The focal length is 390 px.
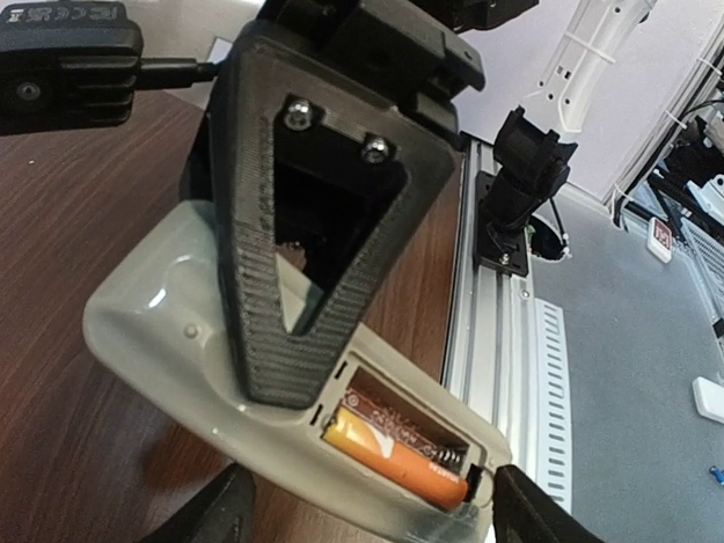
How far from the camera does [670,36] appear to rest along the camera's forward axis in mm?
402

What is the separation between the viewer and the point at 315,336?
8.1 cm

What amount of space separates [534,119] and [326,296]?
0.366m

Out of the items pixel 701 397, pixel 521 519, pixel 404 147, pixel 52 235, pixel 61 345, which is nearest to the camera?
pixel 521 519

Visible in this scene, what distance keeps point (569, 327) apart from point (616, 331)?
8.6cm

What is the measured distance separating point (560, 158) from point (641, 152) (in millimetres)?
344

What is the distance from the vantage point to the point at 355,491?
0.084 meters

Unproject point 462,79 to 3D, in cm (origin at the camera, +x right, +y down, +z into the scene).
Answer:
(2.8, -5.5, 10.0)

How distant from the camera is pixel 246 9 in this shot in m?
0.093

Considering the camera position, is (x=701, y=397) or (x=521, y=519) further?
(x=701, y=397)

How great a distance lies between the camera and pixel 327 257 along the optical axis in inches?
4.84

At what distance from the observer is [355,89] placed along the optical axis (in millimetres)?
90

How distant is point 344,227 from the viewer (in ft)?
0.393

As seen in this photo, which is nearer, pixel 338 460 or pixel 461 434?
pixel 338 460

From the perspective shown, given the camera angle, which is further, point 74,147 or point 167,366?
point 74,147

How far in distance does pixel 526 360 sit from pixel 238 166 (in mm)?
344

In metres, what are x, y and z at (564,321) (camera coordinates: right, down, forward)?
(0.227, 0.054, 0.394)

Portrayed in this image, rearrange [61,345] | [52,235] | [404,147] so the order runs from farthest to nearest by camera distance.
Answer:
1. [52,235]
2. [61,345]
3. [404,147]

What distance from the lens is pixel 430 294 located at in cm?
37.5

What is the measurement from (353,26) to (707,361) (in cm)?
65.8

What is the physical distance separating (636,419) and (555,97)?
1.136ft

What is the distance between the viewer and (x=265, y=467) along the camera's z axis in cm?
7.8

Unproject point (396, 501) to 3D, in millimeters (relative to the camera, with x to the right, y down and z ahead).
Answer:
(9, 58, 87)
